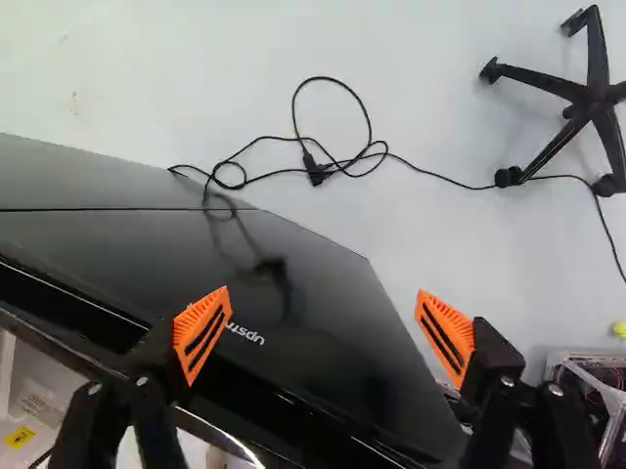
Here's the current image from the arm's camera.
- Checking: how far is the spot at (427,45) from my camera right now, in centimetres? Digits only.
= 82.2
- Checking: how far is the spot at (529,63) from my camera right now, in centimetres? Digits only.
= 80.7
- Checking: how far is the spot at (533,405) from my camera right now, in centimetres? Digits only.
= 9.9
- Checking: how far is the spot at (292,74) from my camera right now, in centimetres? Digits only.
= 86.7
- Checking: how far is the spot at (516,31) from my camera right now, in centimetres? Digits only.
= 79.5
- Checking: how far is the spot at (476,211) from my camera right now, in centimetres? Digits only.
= 88.8
